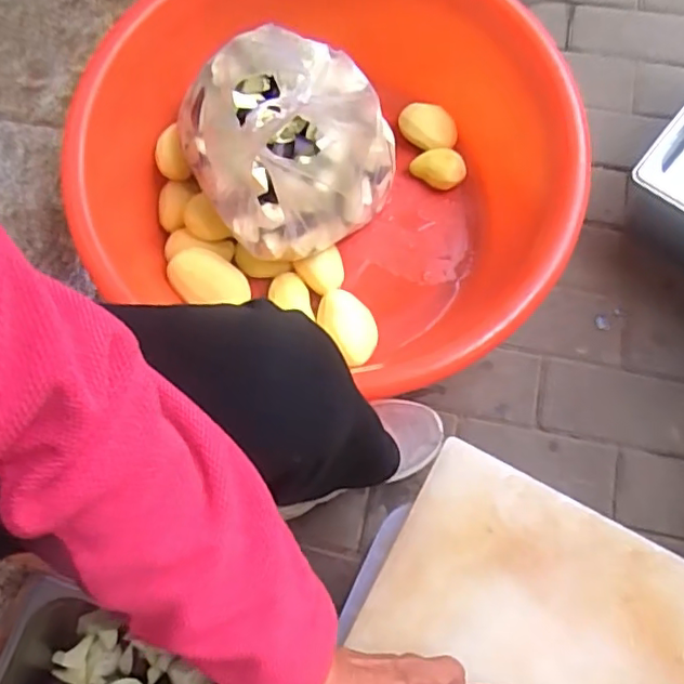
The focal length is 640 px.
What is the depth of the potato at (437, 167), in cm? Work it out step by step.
Opposite edges: (408, 169), (466, 169)
True span ≈ 8.3 cm
Span in the image = 466 − 408 = 58 px
Depth = focal length × true span / span in the image = 640 × 8.3 / 58 = 91.6 cm
